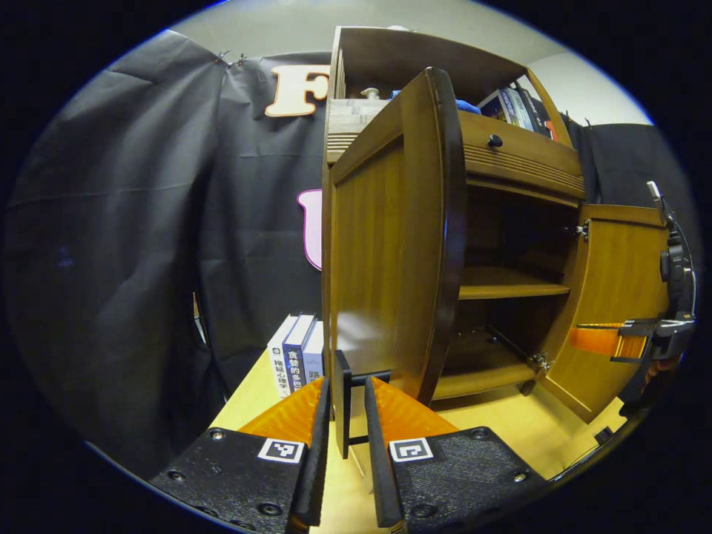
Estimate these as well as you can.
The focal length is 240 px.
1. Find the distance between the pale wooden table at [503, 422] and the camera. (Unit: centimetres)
It's roughly 34.8 centimetres from the lens.
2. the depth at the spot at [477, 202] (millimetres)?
Its depth is about 612 millimetres.
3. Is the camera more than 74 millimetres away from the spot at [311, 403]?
Yes.
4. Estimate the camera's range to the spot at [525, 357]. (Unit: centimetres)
Somewhere near 45.7 centimetres.
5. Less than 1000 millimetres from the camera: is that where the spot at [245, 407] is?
Yes.
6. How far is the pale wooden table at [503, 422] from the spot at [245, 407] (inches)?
Approximately 23.9 inches.
